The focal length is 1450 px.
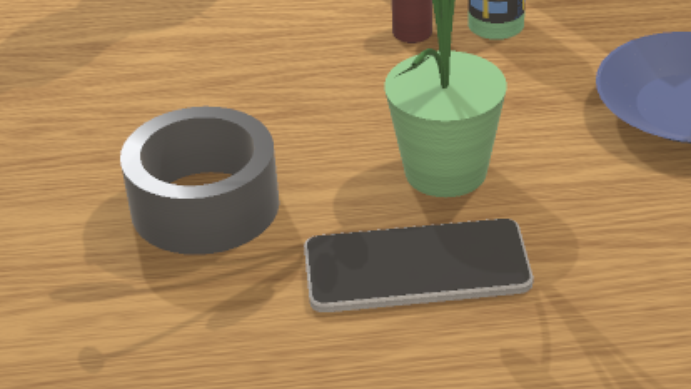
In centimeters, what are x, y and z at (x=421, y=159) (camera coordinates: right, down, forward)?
(5.2, -2.4, 98.4)

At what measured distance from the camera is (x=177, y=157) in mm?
1025

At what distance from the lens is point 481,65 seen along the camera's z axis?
0.997 meters

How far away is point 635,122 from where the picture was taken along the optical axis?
1.032m

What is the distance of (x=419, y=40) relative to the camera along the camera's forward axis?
1.157 metres

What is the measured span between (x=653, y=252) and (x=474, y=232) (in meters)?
0.119

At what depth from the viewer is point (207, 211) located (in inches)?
37.33

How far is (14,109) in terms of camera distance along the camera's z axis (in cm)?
111.1

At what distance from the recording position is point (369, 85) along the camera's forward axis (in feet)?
3.658

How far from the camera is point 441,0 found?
36.96 inches

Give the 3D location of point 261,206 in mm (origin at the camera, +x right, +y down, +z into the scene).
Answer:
(-56, 8, 972)
